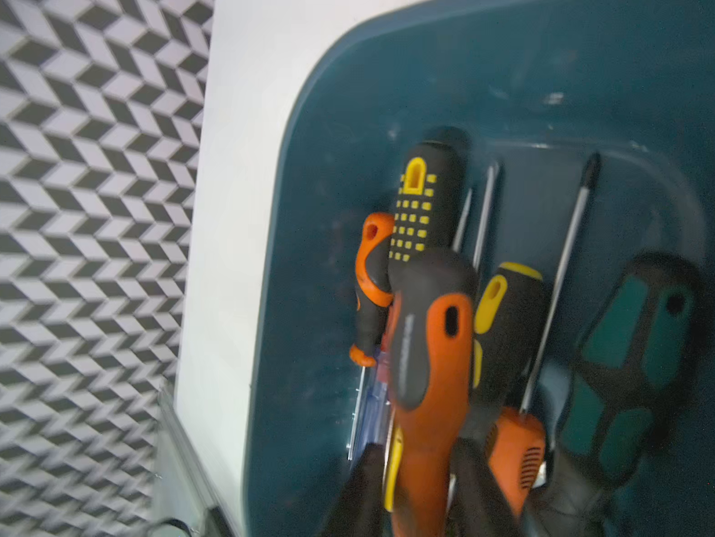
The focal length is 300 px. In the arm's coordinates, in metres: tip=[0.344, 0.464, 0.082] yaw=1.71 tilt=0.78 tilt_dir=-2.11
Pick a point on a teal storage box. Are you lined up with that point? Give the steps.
Teal storage box: pixel (671, 81)
Going straight down, the gripper lands at: (478, 393)
Offset right in the image: about 0.064 m
Offset up in the image: about 0.093 m
Image right, in the arm's axes = (cos(yaw), sin(yaw)) = (cos(1.71), sin(1.71)) = (-0.139, 0.990)
Image up, in the arm's axes = (-sin(yaw), cos(yaw)) = (-0.990, -0.139)
Move = offset right * image right + offset up * image up = 0.064 * (-0.139, 0.990) + 0.093 * (-0.990, -0.139) = (-0.101, 0.050) m
Goal = tip + move = (0.344, 0.464) + (-0.101, 0.050) = (0.243, 0.514) m
Distance to move = sqrt((-0.101)^2 + 0.050^2) = 0.113 m
Lined up (within 0.02 m)? 0.113 >= 0.02, so no
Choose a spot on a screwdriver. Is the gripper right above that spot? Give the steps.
Screwdriver: pixel (625, 365)
Going straight down, the gripper lands at: (478, 393)
Offset right in the image: about 0.055 m
Offset up in the image: about 0.027 m
Image right, in the arm's axes = (cos(yaw), sin(yaw)) = (cos(1.71), sin(1.71)) = (-0.139, 0.990)
Image up, in the arm's axes = (-sin(yaw), cos(yaw)) = (-0.990, -0.139)
Move = offset right * image right + offset up * image up = 0.055 * (-0.139, 0.990) + 0.027 * (-0.990, -0.139) = (-0.034, 0.051) m
Goal = tip + move = (0.344, 0.464) + (-0.034, 0.051) = (0.310, 0.515) m
Distance to move = sqrt((-0.034)^2 + 0.051^2) = 0.061 m
Lined up (within 0.02 m)? 0.061 >= 0.02, so no
